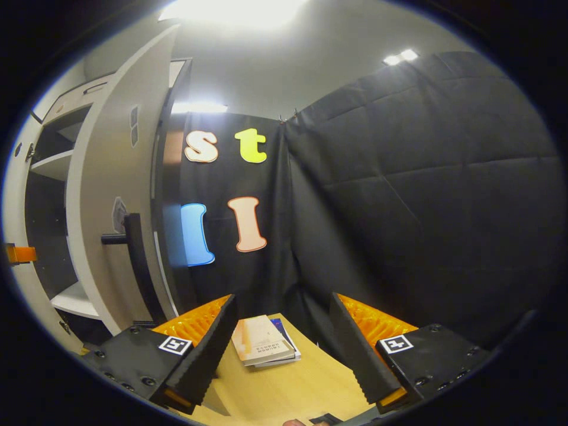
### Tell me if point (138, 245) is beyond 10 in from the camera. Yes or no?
No.

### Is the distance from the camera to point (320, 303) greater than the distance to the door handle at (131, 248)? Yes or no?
Yes.

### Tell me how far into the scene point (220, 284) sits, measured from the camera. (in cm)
About 91 cm.

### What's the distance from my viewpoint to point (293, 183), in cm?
About 116 cm.

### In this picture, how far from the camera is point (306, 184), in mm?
About 1066 mm.

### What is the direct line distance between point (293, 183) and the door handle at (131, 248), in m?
About 1.09 m.

